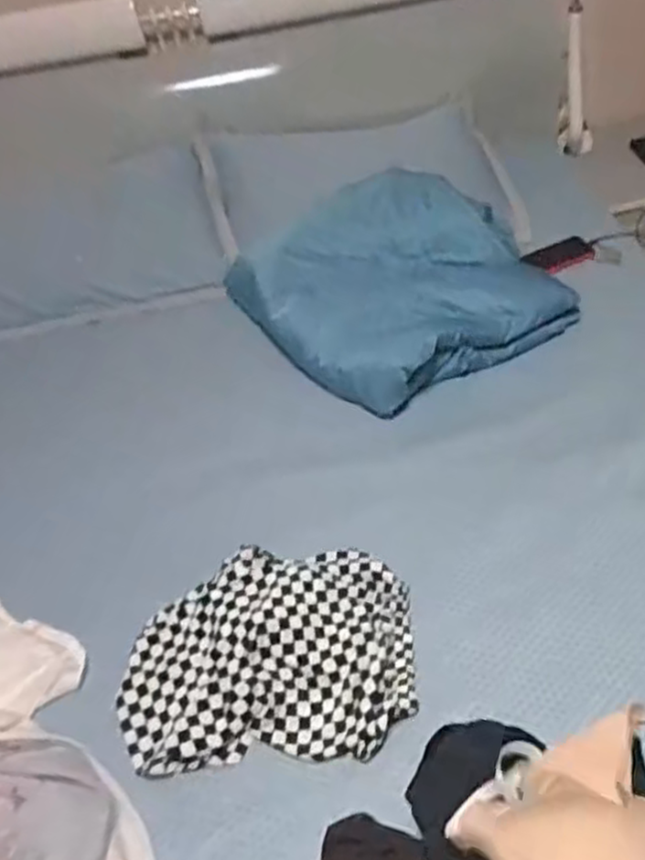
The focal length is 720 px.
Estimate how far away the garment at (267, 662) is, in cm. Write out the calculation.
Edges: (116, 694), (417, 694)
True span: about 40.6 cm
Span in the image = 417 - 116 = 301 px
Depth = focal length * true span / span in the image = 720 * 40.6 / 301 = 97.1 cm
